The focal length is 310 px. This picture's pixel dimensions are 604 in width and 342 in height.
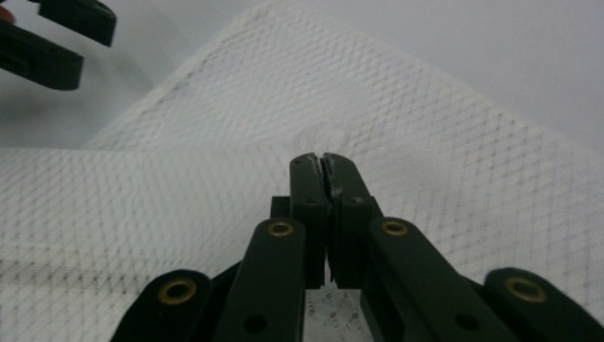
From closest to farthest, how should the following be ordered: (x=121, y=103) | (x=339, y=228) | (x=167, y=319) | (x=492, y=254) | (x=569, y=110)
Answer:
(x=167, y=319) → (x=339, y=228) → (x=492, y=254) → (x=569, y=110) → (x=121, y=103)

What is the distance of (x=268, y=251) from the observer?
0.214 feet

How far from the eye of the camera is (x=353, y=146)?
0.170m

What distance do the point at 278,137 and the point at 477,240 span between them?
114 millimetres

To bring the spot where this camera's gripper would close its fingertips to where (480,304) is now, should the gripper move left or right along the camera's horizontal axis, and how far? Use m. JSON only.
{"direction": "right", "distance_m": 0.021}

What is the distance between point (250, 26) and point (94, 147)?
0.452 feet

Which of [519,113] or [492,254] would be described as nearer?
[492,254]

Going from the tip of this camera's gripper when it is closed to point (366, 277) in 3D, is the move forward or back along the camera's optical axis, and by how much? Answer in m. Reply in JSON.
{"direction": "back", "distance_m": 0.034}

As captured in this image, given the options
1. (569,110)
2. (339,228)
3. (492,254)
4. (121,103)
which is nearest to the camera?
(339,228)

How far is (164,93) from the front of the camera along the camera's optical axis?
0.215m

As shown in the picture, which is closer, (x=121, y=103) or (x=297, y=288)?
(x=297, y=288)

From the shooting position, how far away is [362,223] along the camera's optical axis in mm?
78

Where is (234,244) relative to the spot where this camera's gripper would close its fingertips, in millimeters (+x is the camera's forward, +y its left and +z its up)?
(36, 41, -29)

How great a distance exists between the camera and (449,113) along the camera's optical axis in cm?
17.1

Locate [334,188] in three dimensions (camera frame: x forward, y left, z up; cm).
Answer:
(8.7, -0.9, -0.5)

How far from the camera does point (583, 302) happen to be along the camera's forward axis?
0.407 feet

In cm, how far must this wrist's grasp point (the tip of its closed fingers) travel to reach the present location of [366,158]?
6.1

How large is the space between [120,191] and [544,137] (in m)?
0.230

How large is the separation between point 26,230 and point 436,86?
242 mm

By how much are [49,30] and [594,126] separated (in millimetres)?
401

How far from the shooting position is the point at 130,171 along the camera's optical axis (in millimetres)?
183

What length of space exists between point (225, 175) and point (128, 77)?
12.7 centimetres

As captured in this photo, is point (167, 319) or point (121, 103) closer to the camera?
point (167, 319)

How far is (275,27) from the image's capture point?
0.734 ft

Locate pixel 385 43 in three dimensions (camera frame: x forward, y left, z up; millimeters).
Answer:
(200, -54, 83)

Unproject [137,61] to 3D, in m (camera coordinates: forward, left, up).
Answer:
(0.237, 0.126, 0.084)

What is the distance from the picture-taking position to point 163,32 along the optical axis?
0.247m
